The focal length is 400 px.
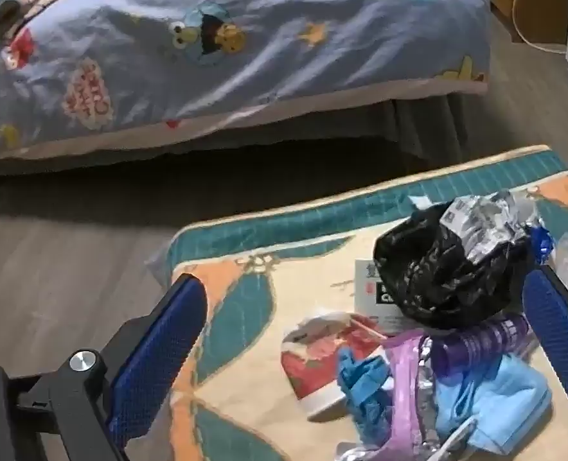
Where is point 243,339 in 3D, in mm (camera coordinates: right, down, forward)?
(-42, 108, 381)

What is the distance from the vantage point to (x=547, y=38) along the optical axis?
1.163 meters

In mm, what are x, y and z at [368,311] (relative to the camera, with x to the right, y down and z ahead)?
(72, 73, 341)

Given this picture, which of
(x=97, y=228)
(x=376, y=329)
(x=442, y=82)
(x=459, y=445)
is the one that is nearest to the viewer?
(x=459, y=445)

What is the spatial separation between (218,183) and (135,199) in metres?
0.236

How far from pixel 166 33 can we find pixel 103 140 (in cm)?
29.5

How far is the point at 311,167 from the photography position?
3.019 ft

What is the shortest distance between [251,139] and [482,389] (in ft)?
2.063

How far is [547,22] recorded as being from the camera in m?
1.113

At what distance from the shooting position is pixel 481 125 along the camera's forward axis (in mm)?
904

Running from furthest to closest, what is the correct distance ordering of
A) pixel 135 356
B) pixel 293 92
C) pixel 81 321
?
pixel 81 321 > pixel 293 92 > pixel 135 356

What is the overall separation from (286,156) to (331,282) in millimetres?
609

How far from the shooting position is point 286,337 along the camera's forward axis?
334 mm

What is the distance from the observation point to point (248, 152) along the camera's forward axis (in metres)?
1.017

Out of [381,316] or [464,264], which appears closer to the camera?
[464,264]

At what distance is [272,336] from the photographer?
14.85 inches

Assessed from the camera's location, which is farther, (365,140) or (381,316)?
(365,140)

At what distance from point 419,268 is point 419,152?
0.421 m

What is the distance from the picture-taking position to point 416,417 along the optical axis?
246mm

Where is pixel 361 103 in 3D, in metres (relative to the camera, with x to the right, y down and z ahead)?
(0.120, -0.201, 0.592)

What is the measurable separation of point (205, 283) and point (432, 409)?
27.6 cm

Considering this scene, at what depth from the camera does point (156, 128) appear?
2.453ft

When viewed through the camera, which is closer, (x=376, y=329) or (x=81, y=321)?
(x=376, y=329)
